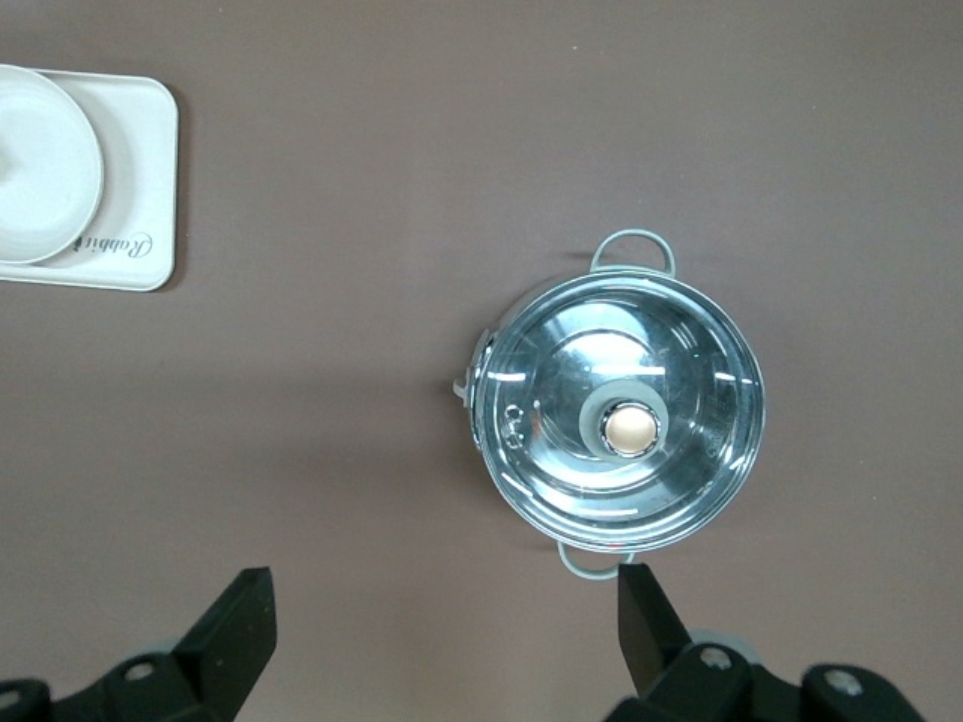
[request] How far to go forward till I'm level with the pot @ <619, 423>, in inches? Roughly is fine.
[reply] 11 inches more.
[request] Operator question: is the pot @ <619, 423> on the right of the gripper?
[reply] Yep.
